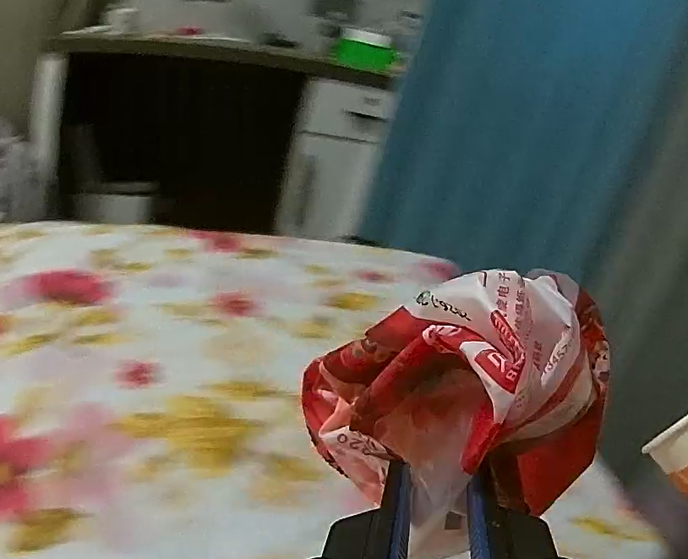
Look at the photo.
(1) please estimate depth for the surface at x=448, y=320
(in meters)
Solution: 0.109 m.
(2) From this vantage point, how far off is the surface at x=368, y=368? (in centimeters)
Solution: 11.9 cm.
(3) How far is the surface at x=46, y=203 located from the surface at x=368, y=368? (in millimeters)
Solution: 1346 mm.
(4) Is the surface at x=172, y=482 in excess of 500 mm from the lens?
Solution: No.
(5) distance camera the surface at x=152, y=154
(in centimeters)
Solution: 144.8 cm.
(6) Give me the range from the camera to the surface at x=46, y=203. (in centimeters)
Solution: 118.1 cm.
